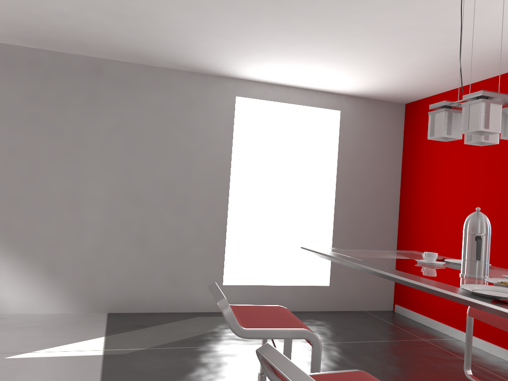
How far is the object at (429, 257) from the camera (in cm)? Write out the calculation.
Edge pixels: (422, 255), (437, 255)
Real size: about 7.7 cm
Apparent size = 437 - 422 = 15 px
Focal length: about 440 px
Depth = focal length * real size / apparent size = 440 * 7.7 / 15 = 225.9 cm
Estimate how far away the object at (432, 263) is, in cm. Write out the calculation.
Edge pixels: (414, 259), (445, 263)
Real size: about 15.3 cm
Apparent size = sqrt((445 - 414)^2 + (263 - 259)^2) = 31 px
Depth = focal length * real size / apparent size = 440 * 15.3 / 31 = 217.2 cm
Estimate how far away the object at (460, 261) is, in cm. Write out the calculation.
Edge pixels: (444, 260), (491, 265)
Real size: about 23.7 cm
Apparent size = sqrt((491 - 444)^2 + (265 - 260)^2) = 47 px
Depth = focal length * real size / apparent size = 440 * 23.7 / 47 = 221.9 cm
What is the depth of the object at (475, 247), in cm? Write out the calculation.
Edge pixels: (478, 207), (474, 278)
Real size: about 29.1 cm
Apparent size = sqrt((478 - 474)^2 + (278 - 207)^2) = 71 px
Depth = focal length * real size / apparent size = 440 * 29.1 / 71 = 180.3 cm
